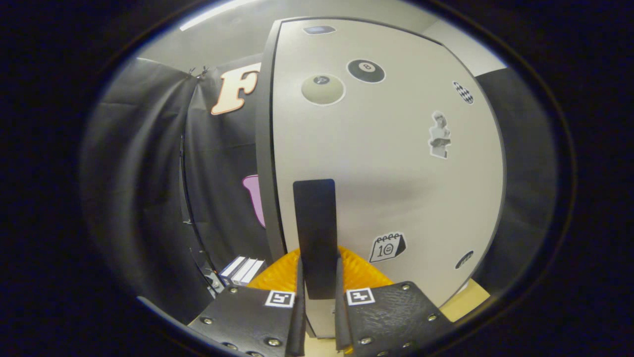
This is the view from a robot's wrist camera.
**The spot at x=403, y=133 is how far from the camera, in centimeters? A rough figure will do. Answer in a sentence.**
The z-distance from the camera to the spot at x=403, y=133 is 14 cm.

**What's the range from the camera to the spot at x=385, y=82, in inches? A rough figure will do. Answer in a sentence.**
From where the picture was taken, the spot at x=385, y=82 is about 5 in away.

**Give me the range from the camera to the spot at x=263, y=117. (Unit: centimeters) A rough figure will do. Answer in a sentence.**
Measured from the camera, the spot at x=263, y=117 is 14 cm away.

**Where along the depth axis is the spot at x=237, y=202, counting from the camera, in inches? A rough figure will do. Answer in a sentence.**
From the lens, the spot at x=237, y=202 is about 26 in away.

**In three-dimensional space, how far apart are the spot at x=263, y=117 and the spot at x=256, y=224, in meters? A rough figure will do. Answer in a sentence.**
Measured point to point, the spot at x=263, y=117 and the spot at x=256, y=224 are 0.63 m apart.

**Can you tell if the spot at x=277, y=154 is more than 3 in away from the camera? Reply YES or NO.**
YES

